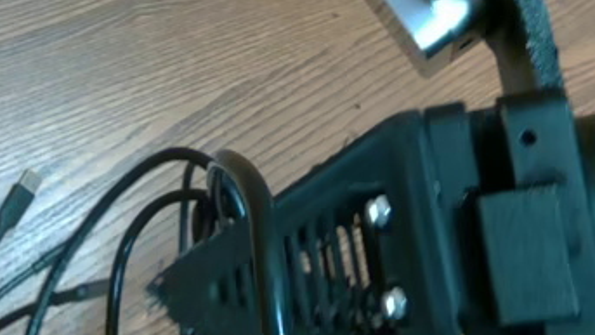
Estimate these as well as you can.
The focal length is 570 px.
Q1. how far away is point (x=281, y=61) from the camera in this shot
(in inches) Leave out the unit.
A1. 19.8

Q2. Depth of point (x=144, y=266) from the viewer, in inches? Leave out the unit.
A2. 15.5

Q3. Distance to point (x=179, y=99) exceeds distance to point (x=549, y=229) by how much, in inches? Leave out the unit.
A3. 13.1

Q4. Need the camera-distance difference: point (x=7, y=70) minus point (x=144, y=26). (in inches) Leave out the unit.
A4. -2.3

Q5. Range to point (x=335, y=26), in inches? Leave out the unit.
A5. 21.5

